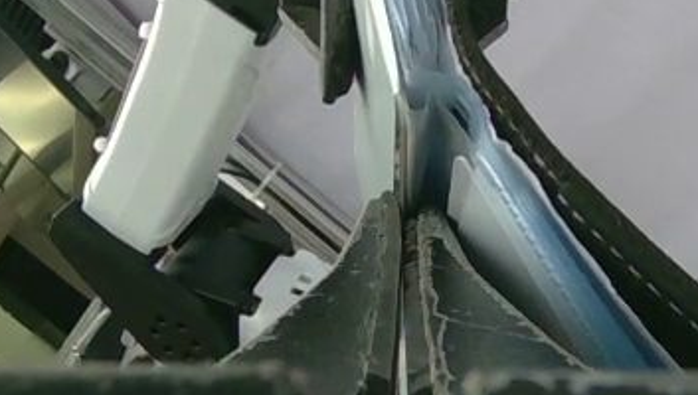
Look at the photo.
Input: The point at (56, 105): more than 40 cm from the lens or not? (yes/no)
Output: Yes.
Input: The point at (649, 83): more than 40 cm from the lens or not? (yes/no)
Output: Yes.
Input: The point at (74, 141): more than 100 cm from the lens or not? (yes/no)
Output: No.
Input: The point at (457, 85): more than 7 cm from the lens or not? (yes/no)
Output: Yes.
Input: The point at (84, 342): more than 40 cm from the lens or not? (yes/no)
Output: Yes.
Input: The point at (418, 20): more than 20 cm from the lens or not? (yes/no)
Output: No.
